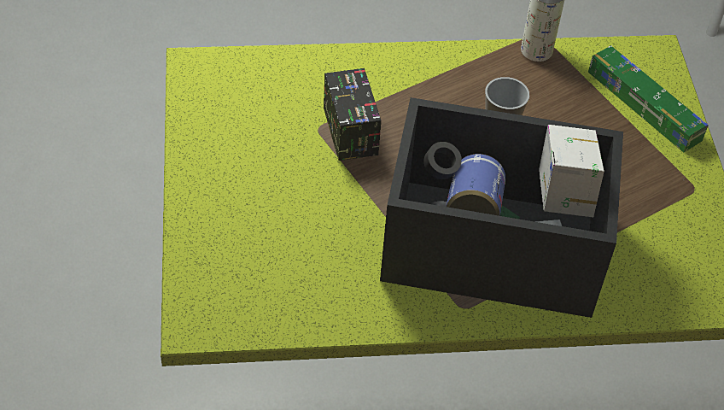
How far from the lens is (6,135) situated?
2.985 meters

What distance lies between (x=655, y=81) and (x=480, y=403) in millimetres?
867

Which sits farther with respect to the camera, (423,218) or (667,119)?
(667,119)

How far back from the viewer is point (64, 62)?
3148mm

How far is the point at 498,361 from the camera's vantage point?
2.646 m

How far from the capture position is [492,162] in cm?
175.1

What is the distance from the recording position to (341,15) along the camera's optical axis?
10.841 ft

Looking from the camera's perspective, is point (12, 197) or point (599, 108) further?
point (12, 197)

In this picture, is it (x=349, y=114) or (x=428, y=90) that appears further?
(x=428, y=90)

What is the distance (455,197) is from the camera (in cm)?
168.5

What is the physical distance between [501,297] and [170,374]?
104.8 centimetres

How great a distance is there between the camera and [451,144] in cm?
174.8

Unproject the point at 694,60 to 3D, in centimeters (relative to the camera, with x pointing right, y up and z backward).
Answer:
(86.2, 37.5, -325.9)

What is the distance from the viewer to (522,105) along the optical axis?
1.893m

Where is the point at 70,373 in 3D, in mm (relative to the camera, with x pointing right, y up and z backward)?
(-599, -346, -2581)

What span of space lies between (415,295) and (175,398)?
952 millimetres

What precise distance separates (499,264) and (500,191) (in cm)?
10.1
